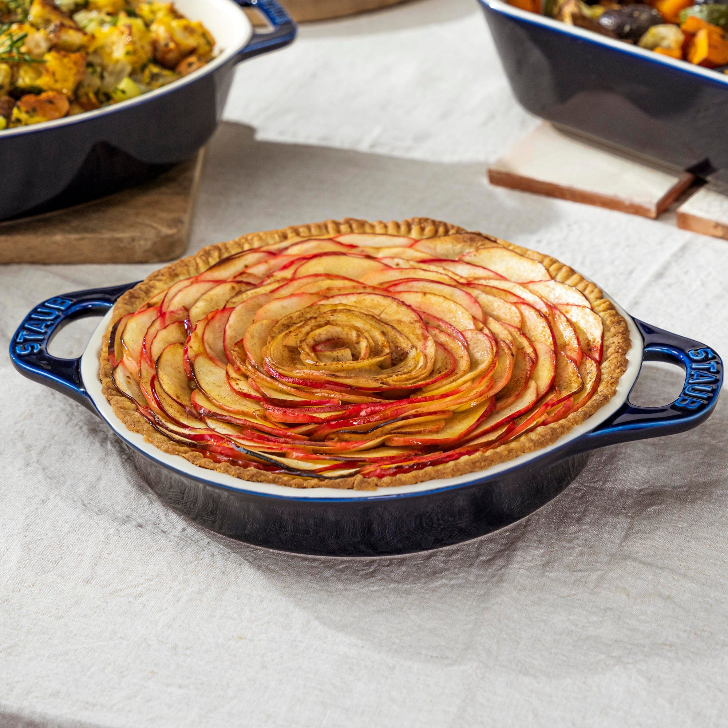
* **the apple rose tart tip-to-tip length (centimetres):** 24.1
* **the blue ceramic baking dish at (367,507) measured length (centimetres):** 29.7
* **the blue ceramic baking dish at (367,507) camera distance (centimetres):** 54.0
